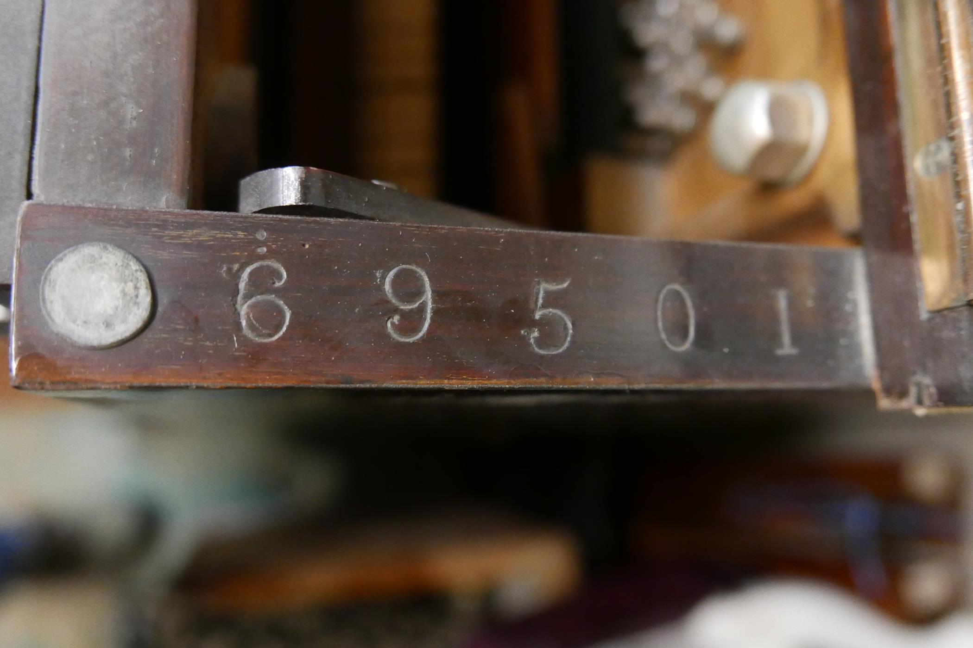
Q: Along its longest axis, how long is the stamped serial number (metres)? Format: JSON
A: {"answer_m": 0.04}
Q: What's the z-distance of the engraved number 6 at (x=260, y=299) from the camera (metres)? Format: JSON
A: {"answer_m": 0.06}
